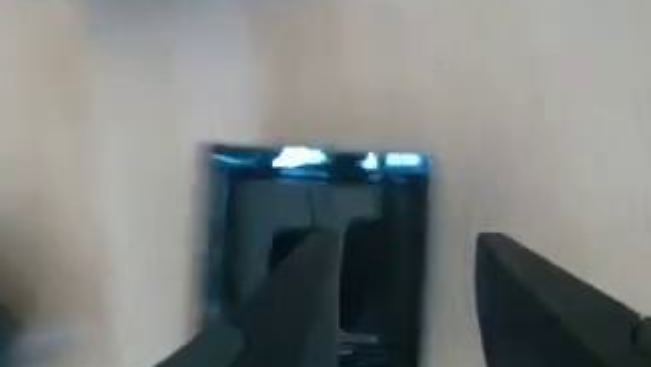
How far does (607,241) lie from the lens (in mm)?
197

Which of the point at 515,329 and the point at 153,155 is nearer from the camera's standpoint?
the point at 515,329

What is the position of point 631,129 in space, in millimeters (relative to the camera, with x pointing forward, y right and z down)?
(199, 95, -17)

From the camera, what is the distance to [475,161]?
0.20m

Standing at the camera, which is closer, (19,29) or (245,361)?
(245,361)

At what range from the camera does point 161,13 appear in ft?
0.74

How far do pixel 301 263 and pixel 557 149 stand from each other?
0.448ft

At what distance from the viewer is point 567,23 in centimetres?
20.4

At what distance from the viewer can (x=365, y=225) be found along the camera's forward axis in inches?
7.87

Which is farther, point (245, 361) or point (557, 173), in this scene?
point (557, 173)

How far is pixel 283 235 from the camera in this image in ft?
0.67

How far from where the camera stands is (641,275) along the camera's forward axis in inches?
7.67

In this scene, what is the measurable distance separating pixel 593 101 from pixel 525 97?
0.068 ft

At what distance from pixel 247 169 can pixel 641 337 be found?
153 millimetres

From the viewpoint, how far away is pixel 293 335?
7.2 centimetres

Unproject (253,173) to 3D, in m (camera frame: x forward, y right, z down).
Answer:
(0.209, -0.023, -0.003)

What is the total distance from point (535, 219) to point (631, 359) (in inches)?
5.52

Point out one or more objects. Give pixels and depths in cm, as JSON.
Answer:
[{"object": "small flat square plate", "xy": [381, 261], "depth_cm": 19.8}]
